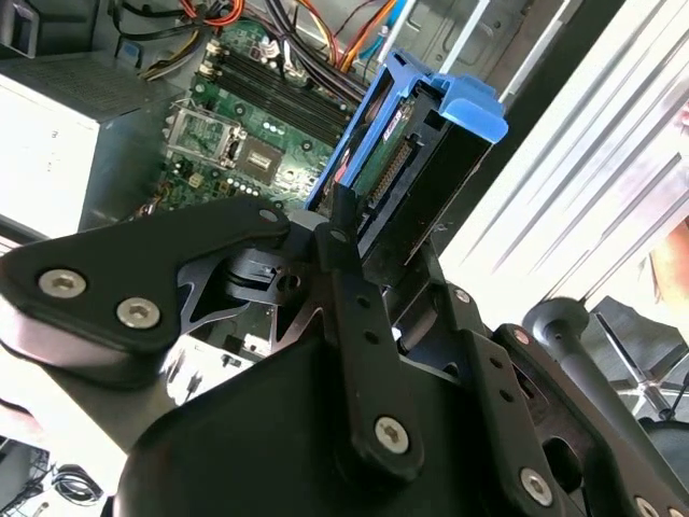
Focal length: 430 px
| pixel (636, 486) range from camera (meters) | 0.080 |
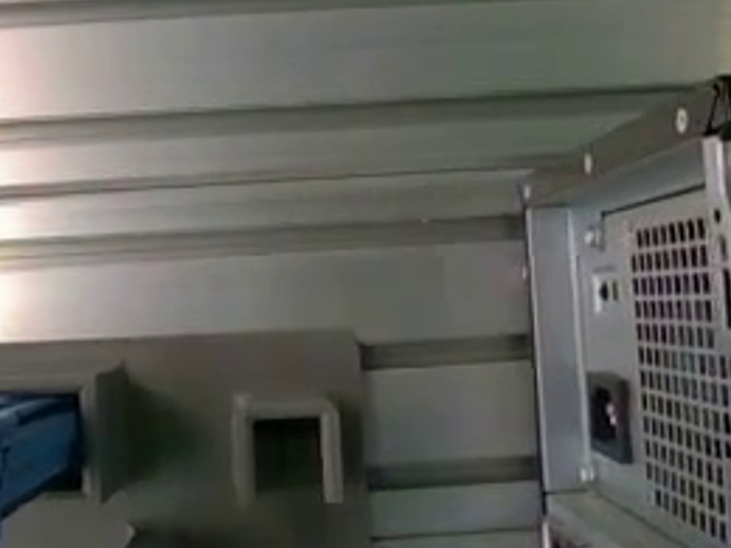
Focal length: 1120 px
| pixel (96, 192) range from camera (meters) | 0.359 |
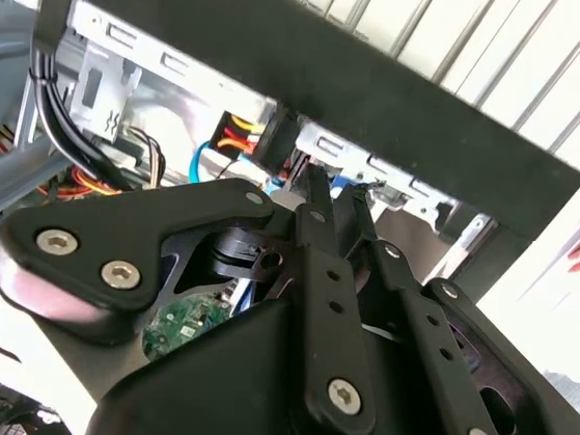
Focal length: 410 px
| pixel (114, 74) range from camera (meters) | 0.271 |
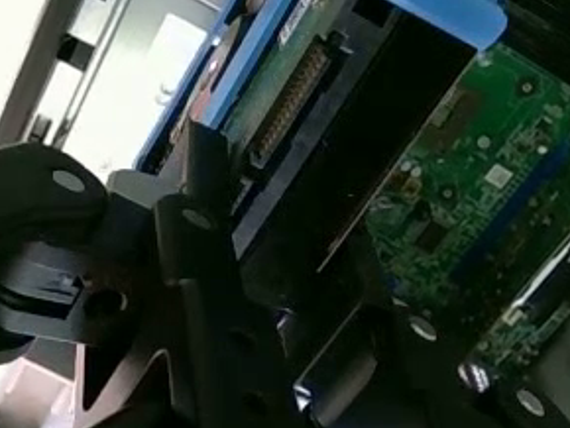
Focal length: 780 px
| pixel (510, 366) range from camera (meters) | 0.535 |
